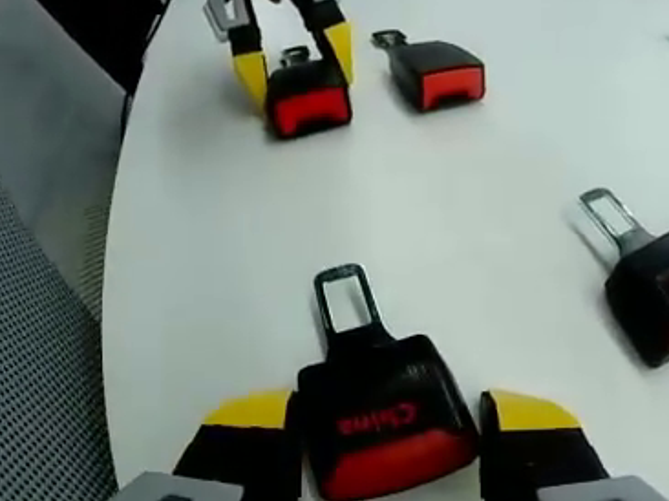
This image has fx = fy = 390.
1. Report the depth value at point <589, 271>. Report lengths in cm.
That's 14.8cm.
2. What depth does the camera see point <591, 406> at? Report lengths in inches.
Looks like 4.5in.
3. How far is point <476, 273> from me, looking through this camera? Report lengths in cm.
The depth is 16.2cm.
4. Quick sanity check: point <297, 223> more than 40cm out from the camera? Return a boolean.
false
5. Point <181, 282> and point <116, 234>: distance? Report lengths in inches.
Around 3.2in.
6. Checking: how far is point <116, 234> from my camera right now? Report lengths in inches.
The depth is 9.1in.
